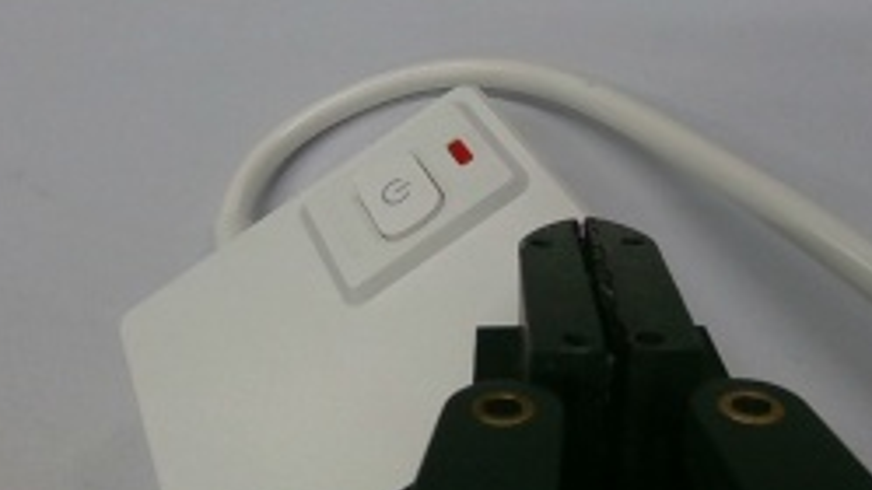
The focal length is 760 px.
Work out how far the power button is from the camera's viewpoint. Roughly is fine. ~14 cm
